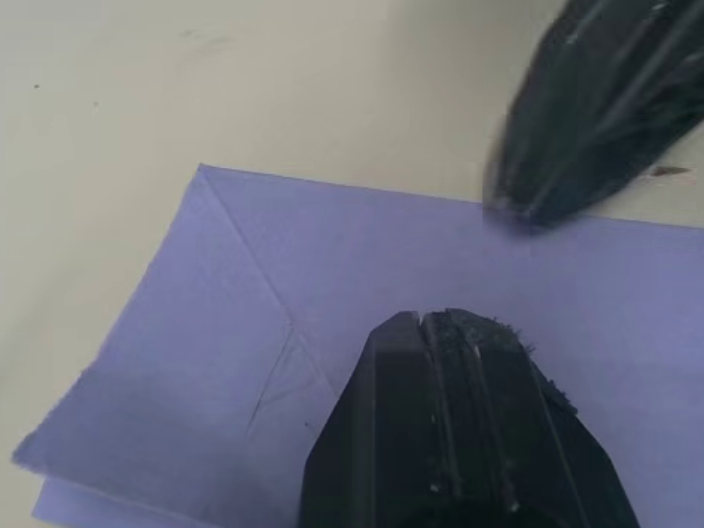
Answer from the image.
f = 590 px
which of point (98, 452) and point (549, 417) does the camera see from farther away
point (98, 452)

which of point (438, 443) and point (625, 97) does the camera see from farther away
point (625, 97)

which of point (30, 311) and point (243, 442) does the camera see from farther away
point (30, 311)

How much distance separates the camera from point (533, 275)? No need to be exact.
10 centimetres

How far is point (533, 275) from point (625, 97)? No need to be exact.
3 centimetres

